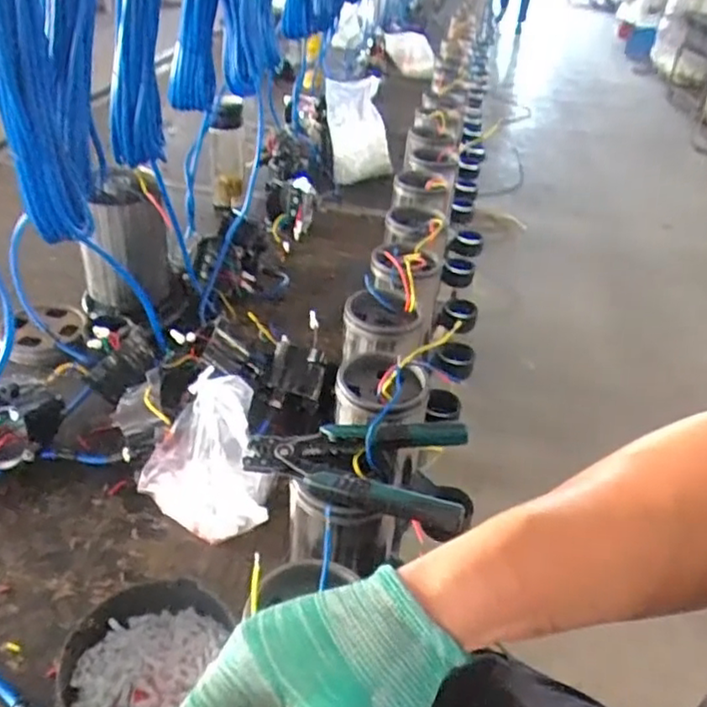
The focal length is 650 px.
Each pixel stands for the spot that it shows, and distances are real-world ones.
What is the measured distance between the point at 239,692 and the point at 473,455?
1695mm

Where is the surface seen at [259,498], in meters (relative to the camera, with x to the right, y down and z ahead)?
(-0.099, 0.151, 0.682)

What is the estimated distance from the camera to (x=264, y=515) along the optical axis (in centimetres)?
65.7

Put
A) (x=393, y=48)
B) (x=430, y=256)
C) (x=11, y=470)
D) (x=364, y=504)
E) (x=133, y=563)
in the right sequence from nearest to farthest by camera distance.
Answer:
(x=364, y=504), (x=133, y=563), (x=11, y=470), (x=430, y=256), (x=393, y=48)

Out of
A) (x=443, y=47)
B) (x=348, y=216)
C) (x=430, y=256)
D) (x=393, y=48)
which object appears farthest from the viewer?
(x=393, y=48)

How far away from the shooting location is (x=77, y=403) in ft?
2.577

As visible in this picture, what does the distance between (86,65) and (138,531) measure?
46.0 cm

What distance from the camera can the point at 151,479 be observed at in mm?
714

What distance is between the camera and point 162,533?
0.690 metres

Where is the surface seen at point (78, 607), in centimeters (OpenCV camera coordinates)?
(-26.0, 24.0, 61.7)

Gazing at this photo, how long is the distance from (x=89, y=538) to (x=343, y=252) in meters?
0.687

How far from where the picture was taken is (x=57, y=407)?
2.516ft

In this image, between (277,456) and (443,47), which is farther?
(443,47)

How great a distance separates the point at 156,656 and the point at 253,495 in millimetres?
174

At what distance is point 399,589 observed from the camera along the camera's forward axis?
295 mm

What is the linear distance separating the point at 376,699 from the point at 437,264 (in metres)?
0.619

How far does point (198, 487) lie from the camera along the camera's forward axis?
69.9 cm

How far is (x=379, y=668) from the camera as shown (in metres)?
0.277

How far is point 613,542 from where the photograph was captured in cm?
32.2

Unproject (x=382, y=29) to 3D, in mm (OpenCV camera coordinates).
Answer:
(100, -1123, 2265)

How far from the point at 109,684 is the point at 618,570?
43.2 centimetres

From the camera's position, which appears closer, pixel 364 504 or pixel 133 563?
pixel 364 504

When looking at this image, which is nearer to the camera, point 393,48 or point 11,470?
point 11,470
